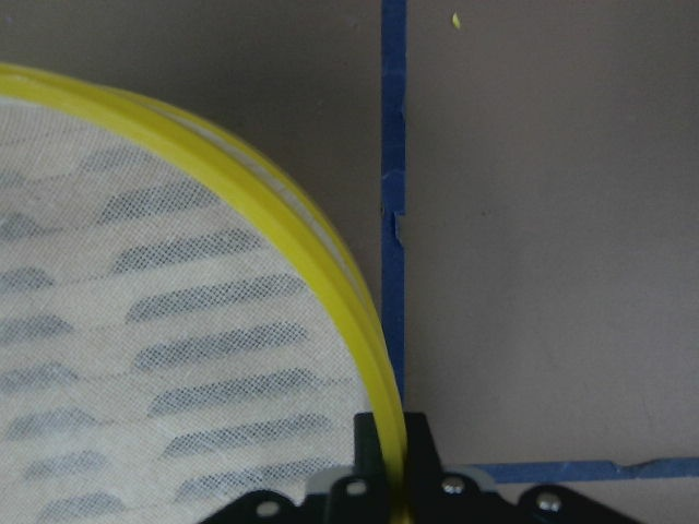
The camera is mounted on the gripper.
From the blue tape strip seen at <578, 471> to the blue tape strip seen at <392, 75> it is 0.192 m.
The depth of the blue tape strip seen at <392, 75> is 0.202 m.
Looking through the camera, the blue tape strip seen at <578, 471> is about 0.229 m away.
